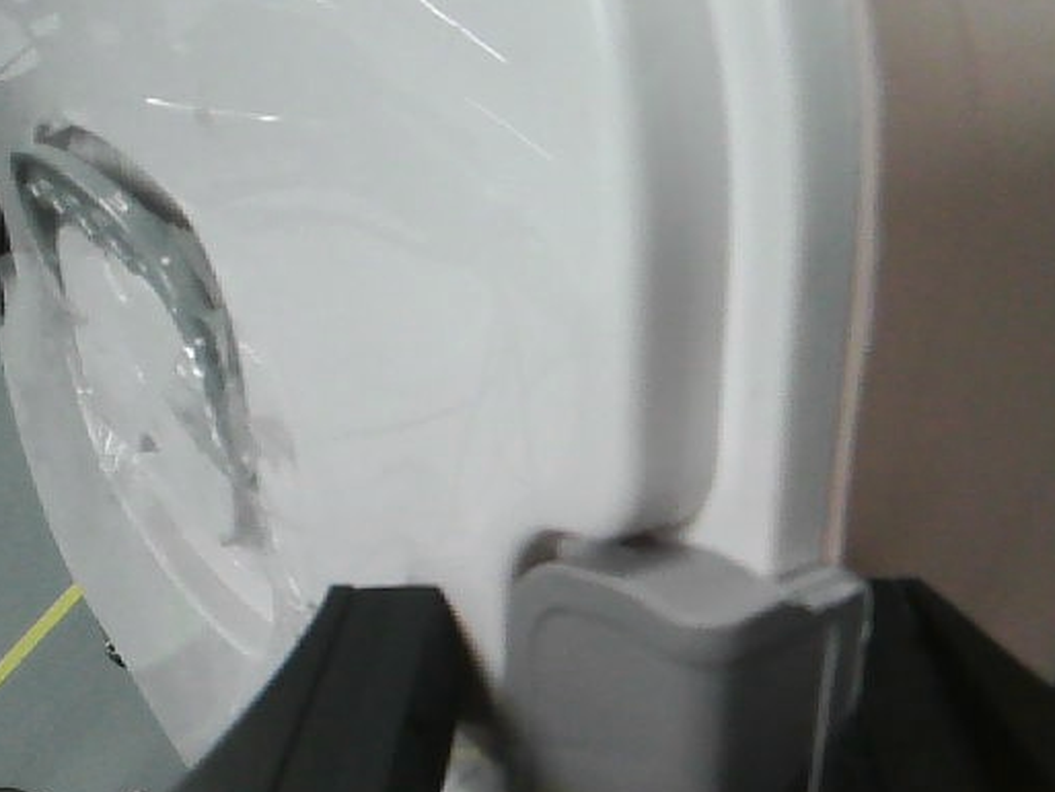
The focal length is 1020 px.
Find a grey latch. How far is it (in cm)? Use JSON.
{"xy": [679, 690], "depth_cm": 8.3}
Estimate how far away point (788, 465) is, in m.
0.088
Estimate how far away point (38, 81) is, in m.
0.186
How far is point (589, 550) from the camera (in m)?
0.094
